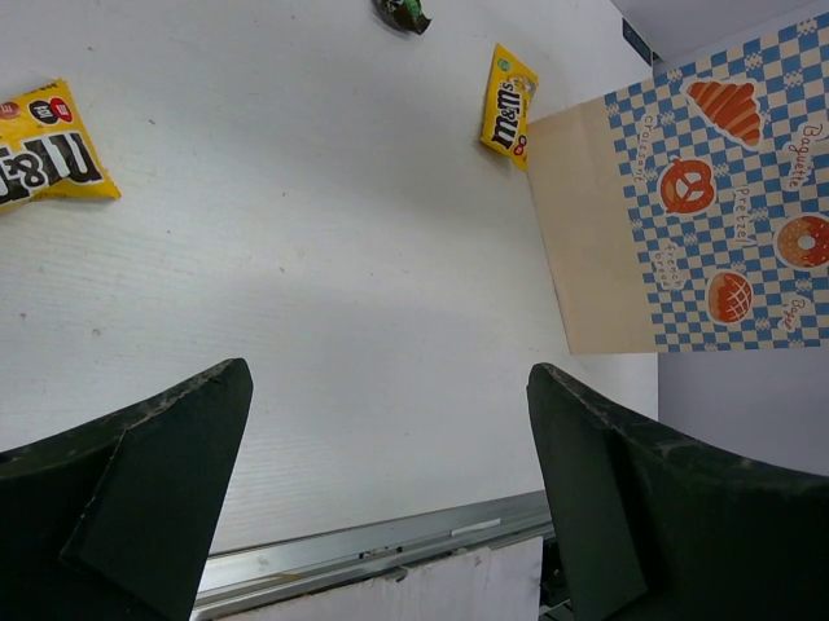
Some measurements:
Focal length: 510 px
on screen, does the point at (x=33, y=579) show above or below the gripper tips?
below

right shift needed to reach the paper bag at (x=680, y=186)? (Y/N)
Y

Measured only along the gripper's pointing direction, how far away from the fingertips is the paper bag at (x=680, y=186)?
12.5 in

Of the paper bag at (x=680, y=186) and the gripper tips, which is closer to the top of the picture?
the paper bag at (x=680, y=186)

